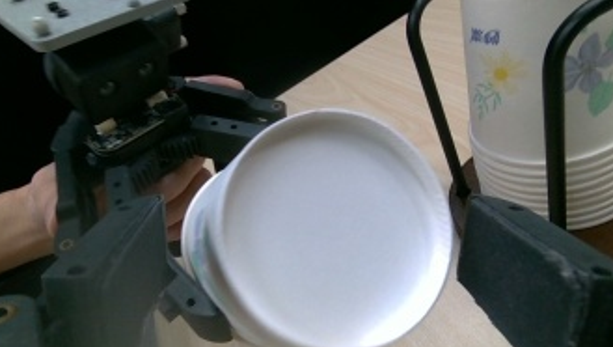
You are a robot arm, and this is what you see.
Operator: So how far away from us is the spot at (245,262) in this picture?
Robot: About 9 cm
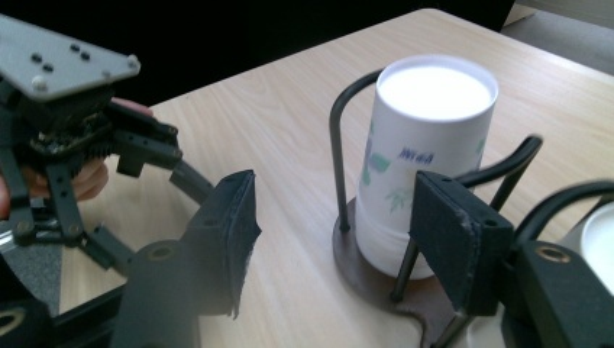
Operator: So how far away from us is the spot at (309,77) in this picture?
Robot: About 43 cm
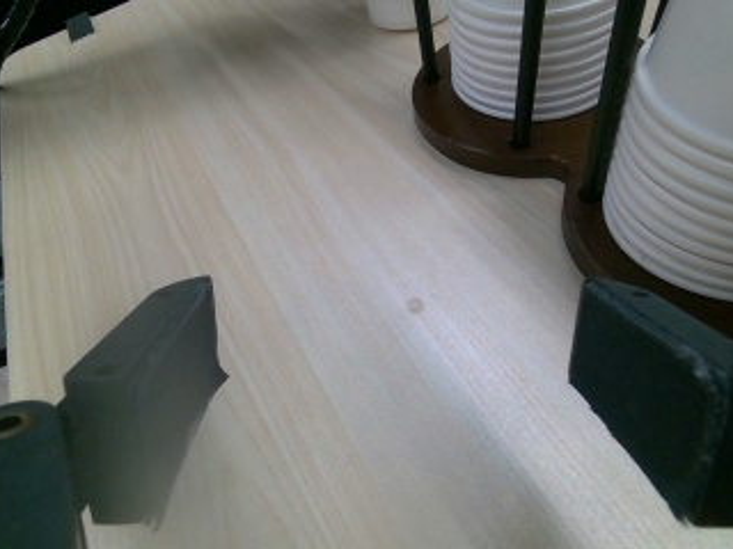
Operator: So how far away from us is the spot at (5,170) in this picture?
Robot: About 29 cm
